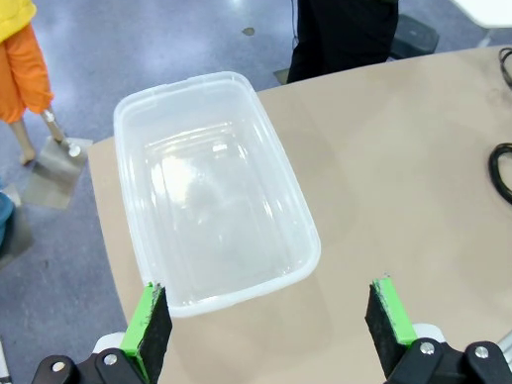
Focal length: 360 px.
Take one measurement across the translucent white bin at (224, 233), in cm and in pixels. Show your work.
True size ≈ 21.3 cm
Edges: (127, 217), (289, 164)
Size in pixels = √((289 - 127)² + (217 - 164)²) = 170 px
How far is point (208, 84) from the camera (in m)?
0.526
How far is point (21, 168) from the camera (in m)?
1.539
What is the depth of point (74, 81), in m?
1.813
